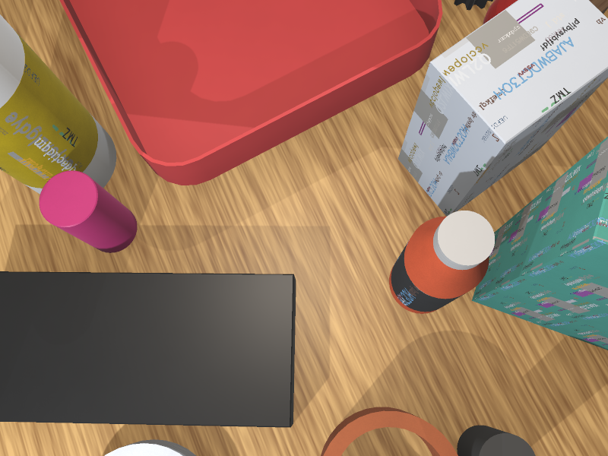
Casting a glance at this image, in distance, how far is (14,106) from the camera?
13.12 inches

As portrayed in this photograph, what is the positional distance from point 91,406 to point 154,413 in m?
0.045

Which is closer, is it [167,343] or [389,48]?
[167,343]

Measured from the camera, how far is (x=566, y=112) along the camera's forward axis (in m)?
0.368

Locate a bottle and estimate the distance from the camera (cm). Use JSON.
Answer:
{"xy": [442, 261], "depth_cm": 30.6}

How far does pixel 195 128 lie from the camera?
478 mm

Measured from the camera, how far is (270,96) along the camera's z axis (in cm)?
48.3

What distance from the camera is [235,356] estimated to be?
40.0 cm

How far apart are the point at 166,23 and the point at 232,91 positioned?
93mm

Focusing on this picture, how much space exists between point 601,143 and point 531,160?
0.653 feet

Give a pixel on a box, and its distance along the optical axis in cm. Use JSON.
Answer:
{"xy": [502, 96], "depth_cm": 31.4}

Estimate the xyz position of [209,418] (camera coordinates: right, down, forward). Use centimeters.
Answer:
(-6.6, 13.2, 39.0)

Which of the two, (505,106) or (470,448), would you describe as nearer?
(505,106)

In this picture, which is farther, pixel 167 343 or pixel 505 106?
pixel 167 343

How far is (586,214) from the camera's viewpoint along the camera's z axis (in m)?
0.255

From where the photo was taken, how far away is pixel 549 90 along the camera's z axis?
313 mm

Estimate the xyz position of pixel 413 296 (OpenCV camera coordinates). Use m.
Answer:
(0.074, 0.046, 0.378)

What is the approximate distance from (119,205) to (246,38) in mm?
190

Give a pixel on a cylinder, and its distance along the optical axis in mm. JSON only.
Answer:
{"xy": [87, 211], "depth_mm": 378}

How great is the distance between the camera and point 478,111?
312 millimetres
